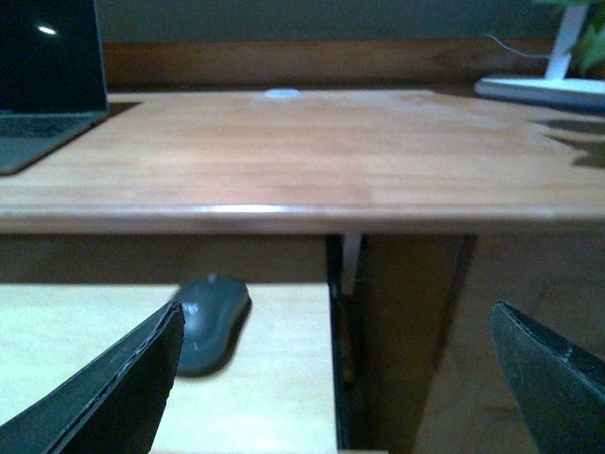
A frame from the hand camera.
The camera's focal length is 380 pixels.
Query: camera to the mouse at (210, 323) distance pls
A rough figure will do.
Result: 26 cm.
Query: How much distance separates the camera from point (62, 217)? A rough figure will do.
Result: 30 cm.
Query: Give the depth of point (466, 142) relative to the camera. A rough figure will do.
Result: 42 cm.
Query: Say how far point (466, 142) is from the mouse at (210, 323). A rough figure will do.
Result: 34 cm.
